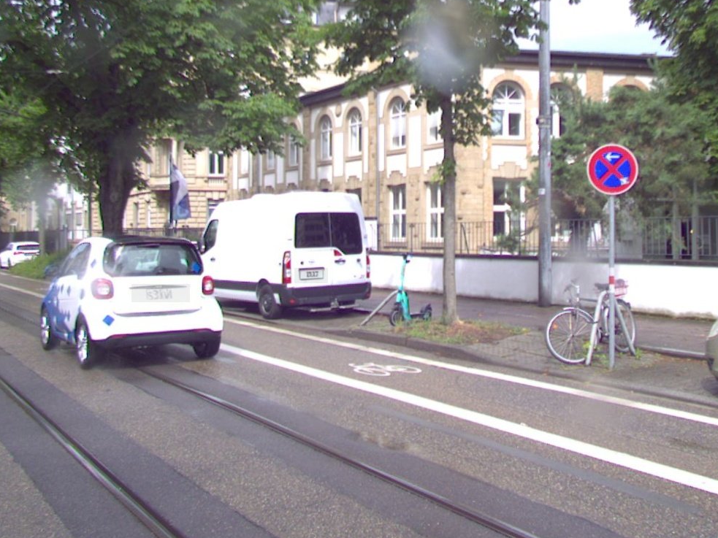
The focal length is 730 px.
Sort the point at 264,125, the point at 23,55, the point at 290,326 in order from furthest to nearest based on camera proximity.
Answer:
the point at 23,55
the point at 264,125
the point at 290,326

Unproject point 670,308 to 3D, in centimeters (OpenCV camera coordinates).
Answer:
(549, 68, 1261)

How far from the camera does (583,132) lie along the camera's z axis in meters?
20.2

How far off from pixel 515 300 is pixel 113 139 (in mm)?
16373

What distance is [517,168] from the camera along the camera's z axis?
25.8 meters

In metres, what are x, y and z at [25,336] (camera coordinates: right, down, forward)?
(-5.15, 1.00, 11.70)

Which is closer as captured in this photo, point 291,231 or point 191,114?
point 291,231

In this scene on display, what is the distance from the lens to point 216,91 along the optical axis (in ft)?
82.7

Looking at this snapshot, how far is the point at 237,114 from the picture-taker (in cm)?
2379

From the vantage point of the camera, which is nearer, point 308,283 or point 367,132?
point 308,283

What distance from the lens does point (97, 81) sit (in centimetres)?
2489

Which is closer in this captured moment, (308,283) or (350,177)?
(308,283)

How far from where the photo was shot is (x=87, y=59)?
81.2 feet

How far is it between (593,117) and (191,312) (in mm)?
16051

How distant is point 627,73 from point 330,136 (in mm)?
13622

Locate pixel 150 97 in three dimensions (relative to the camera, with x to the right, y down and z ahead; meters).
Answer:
(-6.66, -5.34, 23.37)

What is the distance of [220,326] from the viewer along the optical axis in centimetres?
809

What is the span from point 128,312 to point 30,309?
1015 centimetres

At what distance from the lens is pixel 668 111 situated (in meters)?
18.9

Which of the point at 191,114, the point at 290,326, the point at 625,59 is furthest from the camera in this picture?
the point at 625,59

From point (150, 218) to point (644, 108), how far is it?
1656 inches

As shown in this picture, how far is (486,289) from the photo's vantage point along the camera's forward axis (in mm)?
16429

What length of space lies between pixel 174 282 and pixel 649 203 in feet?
49.6
